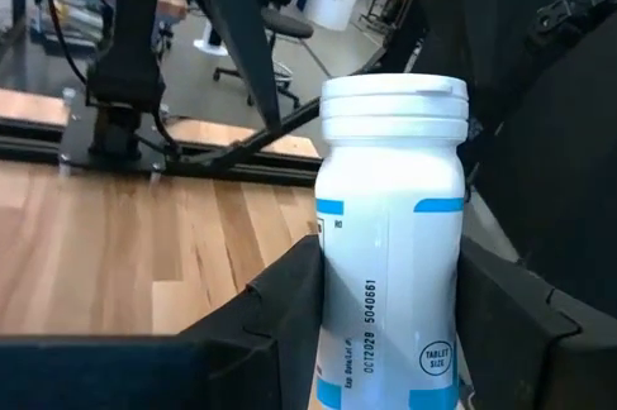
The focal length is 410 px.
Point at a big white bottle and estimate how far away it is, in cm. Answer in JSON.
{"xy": [389, 234], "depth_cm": 8.7}
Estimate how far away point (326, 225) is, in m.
0.094
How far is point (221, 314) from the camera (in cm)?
6.5
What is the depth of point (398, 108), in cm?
8.8
